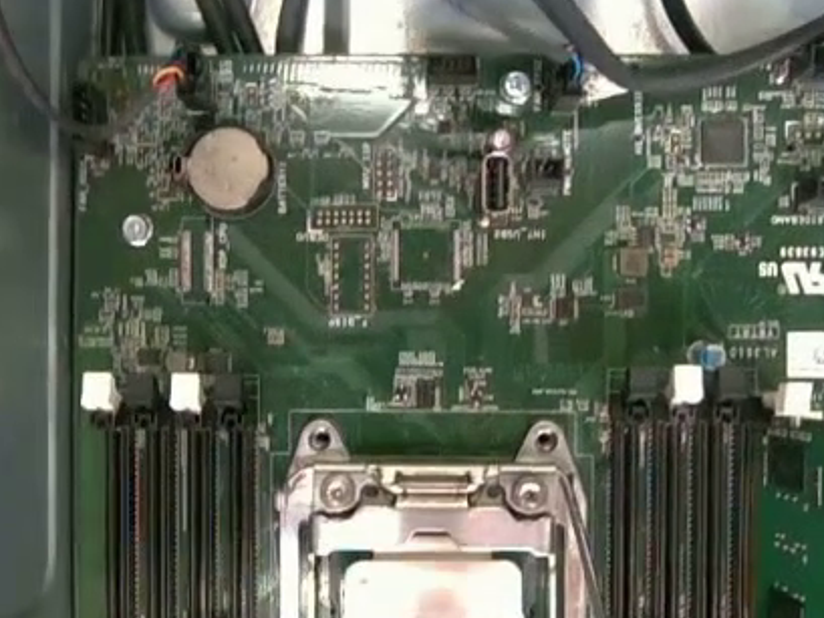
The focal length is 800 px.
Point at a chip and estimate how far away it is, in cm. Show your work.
Position in the image: (722, 133)
Edge pixels: (723, 115), (723, 166)
Span in the image = 166 - 115 = 51 px
Physical span ~ 1.3 cm
Depth = focal length * physical span / span in the image = 800 * 1.3 / 51 = 20.4 cm
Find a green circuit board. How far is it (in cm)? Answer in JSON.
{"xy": [754, 226], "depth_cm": 19.8}
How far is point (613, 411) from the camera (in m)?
0.198
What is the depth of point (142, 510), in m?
0.199
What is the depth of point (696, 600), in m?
0.195
